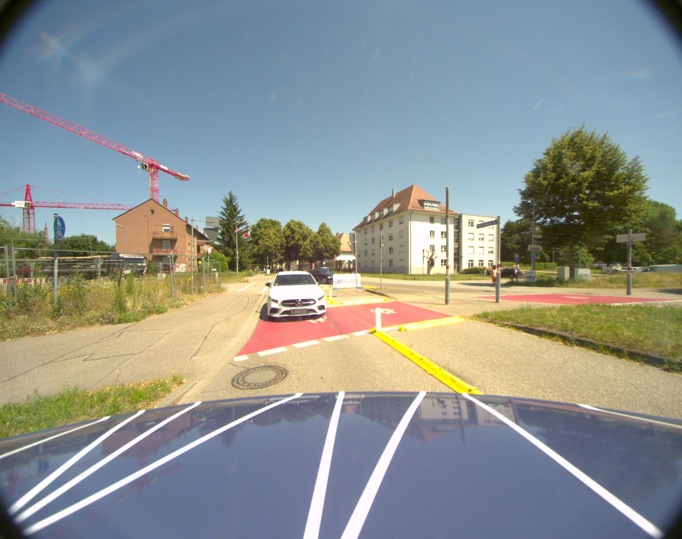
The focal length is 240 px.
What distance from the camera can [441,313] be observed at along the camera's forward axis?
8.45 m

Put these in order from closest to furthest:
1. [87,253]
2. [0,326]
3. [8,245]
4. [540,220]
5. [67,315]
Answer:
[0,326], [67,315], [540,220], [8,245], [87,253]

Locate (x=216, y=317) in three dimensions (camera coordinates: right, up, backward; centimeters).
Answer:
(-418, -150, -796)

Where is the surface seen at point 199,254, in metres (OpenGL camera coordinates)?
(-29.74, 3.68, -49.77)

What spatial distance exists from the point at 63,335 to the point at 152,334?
1.76 metres

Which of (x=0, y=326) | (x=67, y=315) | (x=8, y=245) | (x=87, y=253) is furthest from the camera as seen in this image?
(x=87, y=253)

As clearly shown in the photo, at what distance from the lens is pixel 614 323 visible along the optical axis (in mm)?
6072

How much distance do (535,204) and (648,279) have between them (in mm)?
9576

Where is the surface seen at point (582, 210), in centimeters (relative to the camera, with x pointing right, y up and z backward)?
(1731, 439, -1723)

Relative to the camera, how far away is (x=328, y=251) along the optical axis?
52.6m

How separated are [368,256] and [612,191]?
44.1m

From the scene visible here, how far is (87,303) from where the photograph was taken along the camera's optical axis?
668 centimetres

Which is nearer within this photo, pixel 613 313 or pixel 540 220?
pixel 613 313

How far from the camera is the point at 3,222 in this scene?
4142 cm

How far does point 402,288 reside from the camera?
18195mm

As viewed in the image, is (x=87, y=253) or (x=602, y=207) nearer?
(x=602, y=207)

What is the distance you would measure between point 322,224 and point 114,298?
45.2 m

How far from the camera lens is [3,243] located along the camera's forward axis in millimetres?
39931

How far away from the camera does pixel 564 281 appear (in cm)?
2024

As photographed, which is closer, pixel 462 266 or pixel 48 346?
pixel 48 346

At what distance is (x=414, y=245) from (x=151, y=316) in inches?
1637

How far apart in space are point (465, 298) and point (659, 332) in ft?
23.6

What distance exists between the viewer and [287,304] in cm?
675
